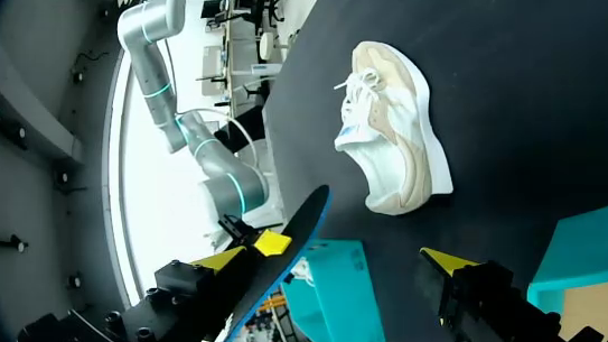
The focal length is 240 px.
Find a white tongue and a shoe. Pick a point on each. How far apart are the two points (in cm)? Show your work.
White tongue: at (356, 133), depth ≈ 28.6 cm
Shoe: at (386, 135), depth ≈ 28.2 cm
Difference across the image ≈ 3.7 cm
Depth difference = 28.6 - 28.2 = 0.4 cm
Distance = √(difference across the image² + depth difference²) = √(3.7² + 0.4²) = 3.7 cm
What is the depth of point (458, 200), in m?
0.302
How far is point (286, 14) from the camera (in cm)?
288.5
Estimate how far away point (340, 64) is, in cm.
51.5
